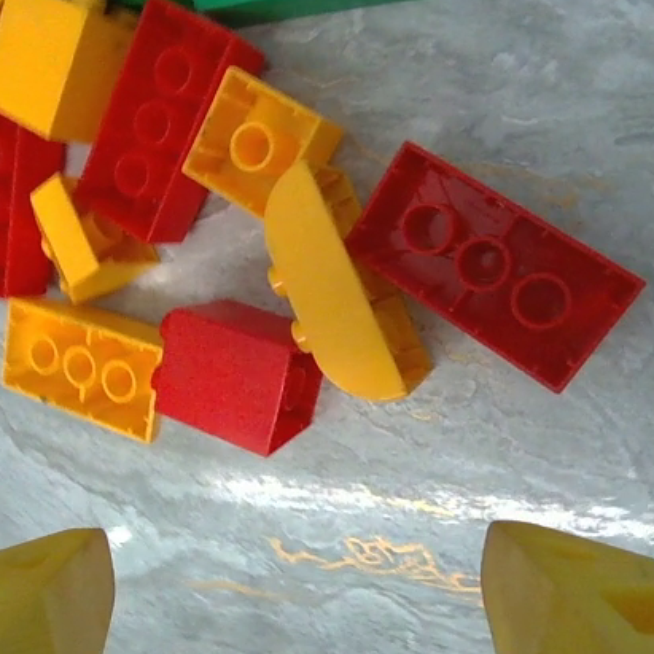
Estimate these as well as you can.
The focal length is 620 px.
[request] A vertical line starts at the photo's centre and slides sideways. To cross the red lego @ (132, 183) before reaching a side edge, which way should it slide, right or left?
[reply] left
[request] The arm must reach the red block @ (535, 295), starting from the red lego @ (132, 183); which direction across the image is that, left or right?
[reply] right
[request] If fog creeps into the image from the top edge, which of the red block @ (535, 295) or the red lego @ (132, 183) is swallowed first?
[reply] the red lego
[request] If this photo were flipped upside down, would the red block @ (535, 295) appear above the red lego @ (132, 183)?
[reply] yes
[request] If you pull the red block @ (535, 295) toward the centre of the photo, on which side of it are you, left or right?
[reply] left
